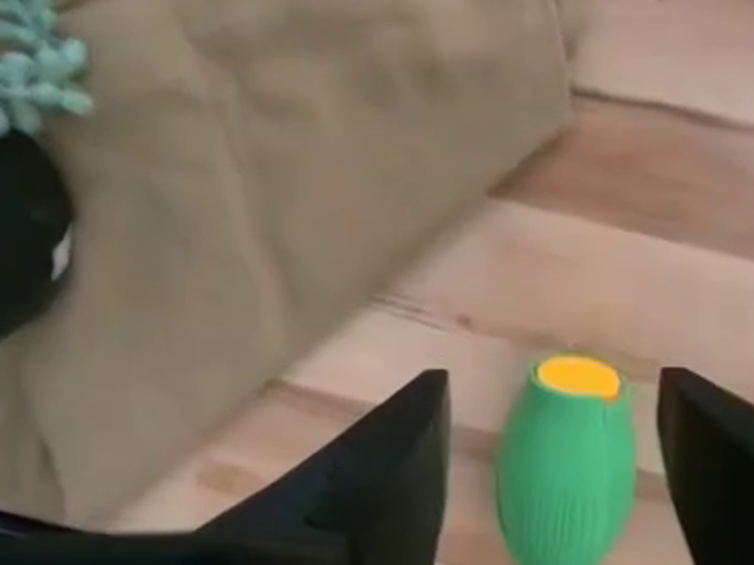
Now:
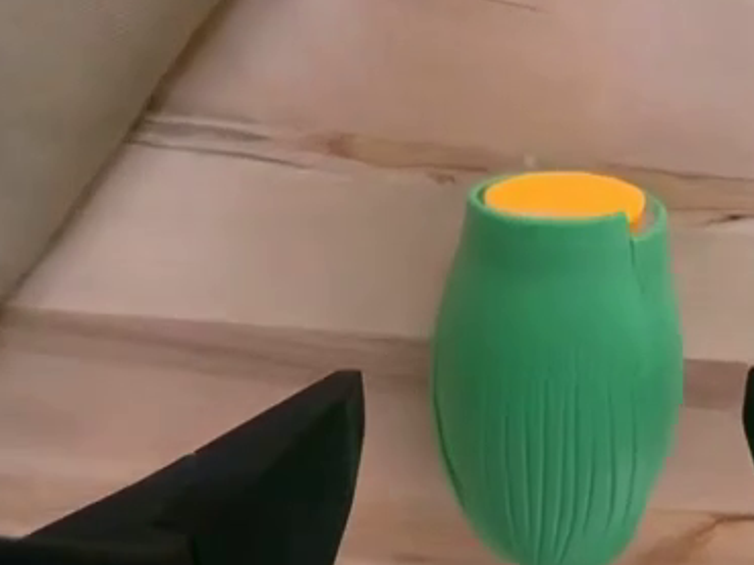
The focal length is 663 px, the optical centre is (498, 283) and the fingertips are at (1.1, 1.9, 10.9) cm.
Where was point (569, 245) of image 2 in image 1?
[574, 407]
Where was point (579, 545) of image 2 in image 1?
[561, 562]
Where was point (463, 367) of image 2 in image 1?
[514, 455]
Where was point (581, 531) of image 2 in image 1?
[563, 554]
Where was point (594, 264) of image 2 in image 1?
[578, 414]
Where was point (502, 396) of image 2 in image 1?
[530, 474]
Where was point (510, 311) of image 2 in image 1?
[539, 431]
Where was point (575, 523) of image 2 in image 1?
[560, 549]
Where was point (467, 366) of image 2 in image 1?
[516, 462]
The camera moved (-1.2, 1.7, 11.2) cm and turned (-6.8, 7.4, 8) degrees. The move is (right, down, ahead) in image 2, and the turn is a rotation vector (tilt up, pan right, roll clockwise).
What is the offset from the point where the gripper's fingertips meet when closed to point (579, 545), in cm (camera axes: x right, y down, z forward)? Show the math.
In image 1: (561, 562)
Lens distortion: small
Without the rotation = (561, 562) rotated by (6.8, -7.4, -8) degrees = (506, 467)
Parallax in y = 467 − 545 = -78 px
Pixels from centre = 467 − 283 = 184 px
Depth = (focal length × move down − pixels from centre × move ahead) ÷ parallax = (663 × 1.7 − 184 × 11.2) ÷ (-78) = (1127.1 − 2060.8) ÷ (-78) = -933.7 ÷ (-78) = 12.0 cm
Right of the camera = (x − centre x) × depth ÷ focal length = (579 − 498) × 12.0 ÷ 663 = 1.5 cm
Down from the camera = (y − centre y) × depth ÷ focal length = (545 − 283) × 12.0 ÷ 663 = 4.7 cm
From the fingertips = (right, down, depth) − fingertips = (1.5, 4.7, 12.0) − (1.1, 1.9, 10.9) = (0.4, 2.8, 1.1) cm
If I closed now, would that point be between the fingertips? no
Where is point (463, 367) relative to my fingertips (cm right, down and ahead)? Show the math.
In image 1: (514, 455)
Lens distortion: small, but the point shifts too little to triangulate reliably
Depth by eye ≈ 11.6 cm
Right of the camera = (x − centre x) × depth ÷ focal length = (463 − 498) × 11.6 ÷ 663 = -0.6 cm
Down from the camera = (y − centre y) × depth ÷ focal length = (367 − 283) × 11.6 ÷ 663 = 1.5 cm
From the fingertips = (right, down, depth) − fingertips = (-0.6, 1.5, 11.6) − (1.1, 1.9, 10.9) = (-1.7, -0.4, 0.7) cm
If I closed now, would that point be between the fingertips? maybe
